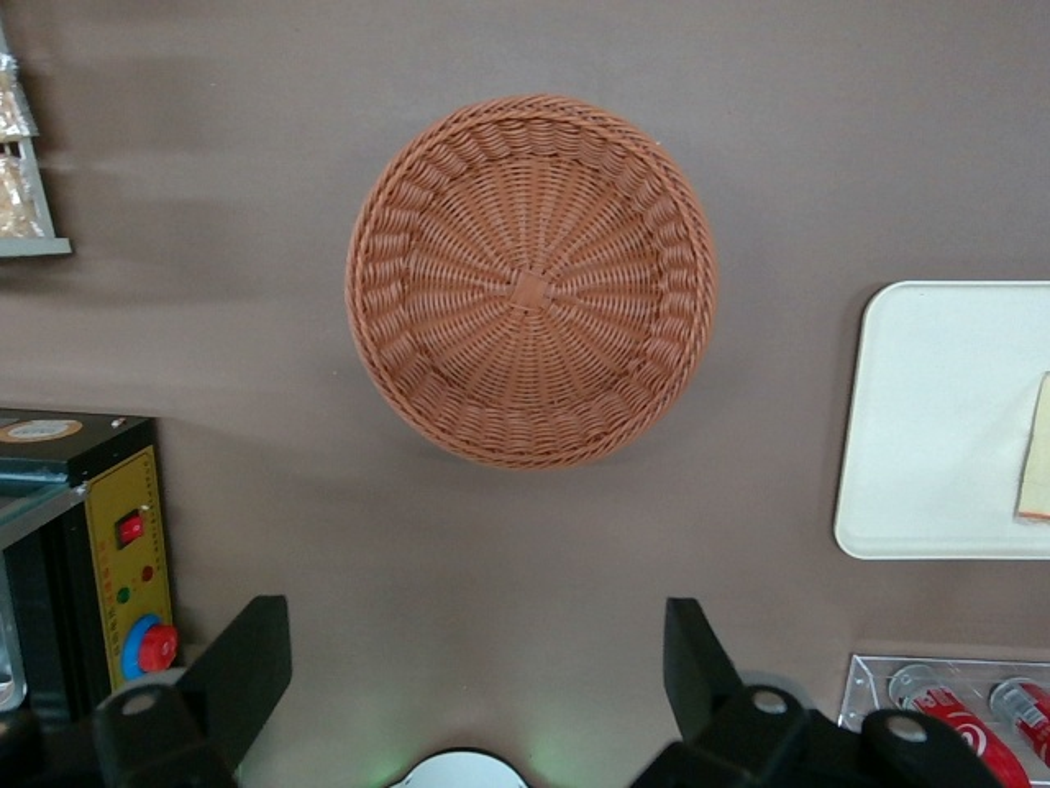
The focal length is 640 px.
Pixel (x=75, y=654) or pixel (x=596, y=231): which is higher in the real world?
It's pixel (x=75, y=654).
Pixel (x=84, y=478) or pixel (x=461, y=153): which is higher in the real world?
It's pixel (x=84, y=478).
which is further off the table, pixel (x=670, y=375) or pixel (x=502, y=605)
It's pixel (x=670, y=375).
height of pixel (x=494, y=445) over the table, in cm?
Its height is 4.3 centimeters.
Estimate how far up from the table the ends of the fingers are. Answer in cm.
The drop is 42.0 centimeters.
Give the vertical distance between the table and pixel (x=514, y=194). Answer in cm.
It's 1.5 centimeters up.
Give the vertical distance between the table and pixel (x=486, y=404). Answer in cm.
Its height is 1.7 centimeters.
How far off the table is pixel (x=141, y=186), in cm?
It's 0.0 centimeters up.
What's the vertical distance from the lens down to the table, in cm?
It's 56.3 centimeters up.
